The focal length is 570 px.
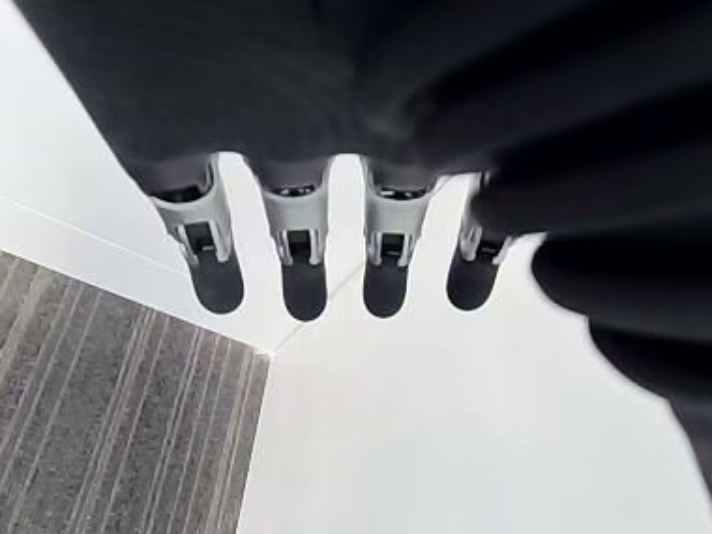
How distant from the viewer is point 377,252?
0.536 feet

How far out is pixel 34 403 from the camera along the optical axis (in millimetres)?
555

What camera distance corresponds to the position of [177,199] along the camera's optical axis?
0.124 meters

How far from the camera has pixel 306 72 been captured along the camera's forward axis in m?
0.064

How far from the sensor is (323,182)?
14.2 centimetres

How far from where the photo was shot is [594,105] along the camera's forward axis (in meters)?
0.054

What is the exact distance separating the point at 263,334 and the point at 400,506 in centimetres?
33.7

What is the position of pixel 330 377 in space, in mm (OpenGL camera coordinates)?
(-26, -111, -558)

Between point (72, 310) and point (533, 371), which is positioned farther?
point (72, 310)

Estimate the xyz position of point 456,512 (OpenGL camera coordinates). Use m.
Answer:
(0.064, -0.156, -0.348)

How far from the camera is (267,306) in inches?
25.45

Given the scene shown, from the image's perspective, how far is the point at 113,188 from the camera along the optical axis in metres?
0.532

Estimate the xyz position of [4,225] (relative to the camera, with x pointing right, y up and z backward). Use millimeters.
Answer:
(-349, 39, -580)

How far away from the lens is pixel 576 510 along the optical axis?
26.9cm

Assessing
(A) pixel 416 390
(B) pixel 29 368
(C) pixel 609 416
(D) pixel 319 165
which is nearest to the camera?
(D) pixel 319 165

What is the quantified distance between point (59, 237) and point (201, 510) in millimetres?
317

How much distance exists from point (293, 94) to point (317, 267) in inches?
4.28

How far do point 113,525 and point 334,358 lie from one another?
268 mm

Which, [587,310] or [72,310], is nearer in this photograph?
[587,310]

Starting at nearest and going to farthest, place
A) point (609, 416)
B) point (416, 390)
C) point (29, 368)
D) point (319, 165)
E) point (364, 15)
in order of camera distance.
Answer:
point (364, 15) → point (319, 165) → point (609, 416) → point (416, 390) → point (29, 368)

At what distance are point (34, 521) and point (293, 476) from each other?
23.6cm

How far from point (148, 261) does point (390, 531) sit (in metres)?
0.373
